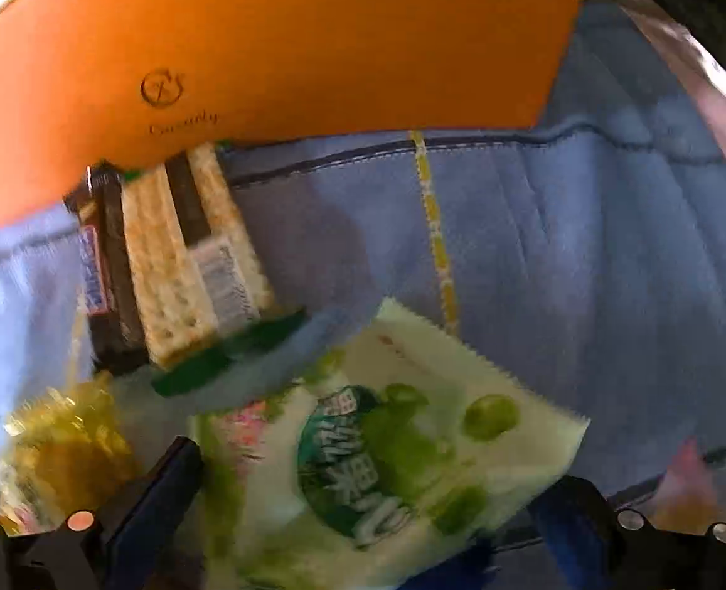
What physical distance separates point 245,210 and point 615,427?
15.5 centimetres

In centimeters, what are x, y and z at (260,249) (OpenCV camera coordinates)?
(-3.7, -1.7, 13.6)

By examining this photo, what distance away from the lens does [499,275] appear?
128 millimetres

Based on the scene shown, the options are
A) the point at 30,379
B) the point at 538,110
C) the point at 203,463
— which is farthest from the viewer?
the point at 538,110

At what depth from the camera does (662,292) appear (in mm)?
121

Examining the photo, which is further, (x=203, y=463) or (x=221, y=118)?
(x=221, y=118)

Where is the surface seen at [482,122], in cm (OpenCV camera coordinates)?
(5.6, -8.2, 16.4)

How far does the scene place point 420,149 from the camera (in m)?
0.152

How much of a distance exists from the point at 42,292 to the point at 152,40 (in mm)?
121

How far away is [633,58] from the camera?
0.194 meters

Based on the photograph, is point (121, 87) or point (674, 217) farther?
point (674, 217)

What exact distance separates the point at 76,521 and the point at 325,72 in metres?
0.163

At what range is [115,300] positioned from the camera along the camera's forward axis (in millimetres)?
120

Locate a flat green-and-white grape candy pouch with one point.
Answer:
(388, 468)

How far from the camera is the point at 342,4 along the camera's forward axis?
10.6 cm

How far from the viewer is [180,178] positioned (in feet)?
0.442

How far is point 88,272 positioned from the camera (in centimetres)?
12.3

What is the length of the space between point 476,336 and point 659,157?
0.154 m
